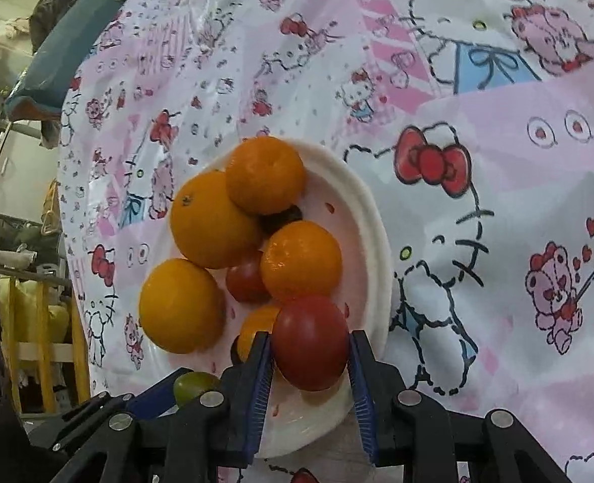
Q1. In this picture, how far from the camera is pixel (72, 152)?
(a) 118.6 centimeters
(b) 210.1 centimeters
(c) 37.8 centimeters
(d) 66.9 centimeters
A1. (c) 37.8 centimeters

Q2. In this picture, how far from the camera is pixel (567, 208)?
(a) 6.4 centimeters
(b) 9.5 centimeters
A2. (b) 9.5 centimeters

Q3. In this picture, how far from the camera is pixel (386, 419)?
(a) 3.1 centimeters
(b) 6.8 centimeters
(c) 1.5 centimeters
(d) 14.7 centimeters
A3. (b) 6.8 centimeters

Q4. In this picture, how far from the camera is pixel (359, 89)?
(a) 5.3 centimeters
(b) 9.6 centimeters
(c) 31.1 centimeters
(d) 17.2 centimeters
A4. (d) 17.2 centimeters

